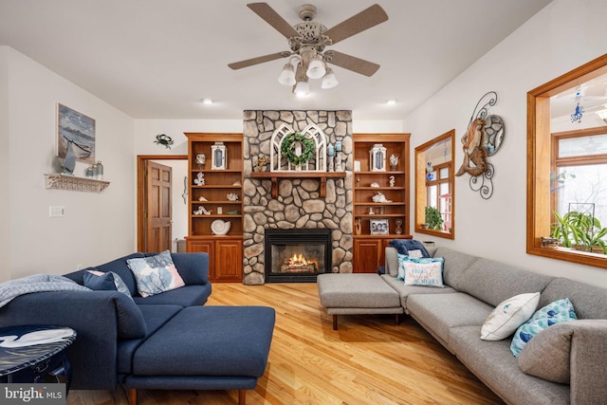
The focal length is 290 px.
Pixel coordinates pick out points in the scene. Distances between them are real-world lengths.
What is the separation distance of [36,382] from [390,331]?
266 centimetres

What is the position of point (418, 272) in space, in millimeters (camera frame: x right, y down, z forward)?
(1219, 742, 3080)

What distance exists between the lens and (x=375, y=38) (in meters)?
2.60

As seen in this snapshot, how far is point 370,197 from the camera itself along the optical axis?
5176mm

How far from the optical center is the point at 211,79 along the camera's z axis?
3445 millimetres

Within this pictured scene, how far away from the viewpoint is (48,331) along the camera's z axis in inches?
60.2

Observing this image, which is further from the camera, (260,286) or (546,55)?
(260,286)

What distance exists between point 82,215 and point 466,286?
14.6 feet

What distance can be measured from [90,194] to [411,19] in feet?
13.8

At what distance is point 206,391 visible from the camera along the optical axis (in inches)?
77.9

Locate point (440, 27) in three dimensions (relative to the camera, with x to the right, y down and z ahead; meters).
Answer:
(1.15, -1.47, 2.45)

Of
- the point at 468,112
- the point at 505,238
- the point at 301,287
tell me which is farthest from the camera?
the point at 301,287

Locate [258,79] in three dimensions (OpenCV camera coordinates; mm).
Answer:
(-535, -1463, 3455)

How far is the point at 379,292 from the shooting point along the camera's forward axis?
9.41 feet

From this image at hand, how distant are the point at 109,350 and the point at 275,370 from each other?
1.14m

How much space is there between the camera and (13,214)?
2740 mm

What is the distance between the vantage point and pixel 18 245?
2.79 m

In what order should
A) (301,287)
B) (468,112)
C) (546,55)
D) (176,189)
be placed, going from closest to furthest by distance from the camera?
(546,55) < (468,112) < (301,287) < (176,189)

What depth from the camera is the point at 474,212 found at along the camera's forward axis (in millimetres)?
3104

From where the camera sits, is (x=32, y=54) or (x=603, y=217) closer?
(x=32, y=54)

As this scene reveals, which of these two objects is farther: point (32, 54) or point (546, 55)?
point (32, 54)

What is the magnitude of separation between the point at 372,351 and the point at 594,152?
4.09 meters

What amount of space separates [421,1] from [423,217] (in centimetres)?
320
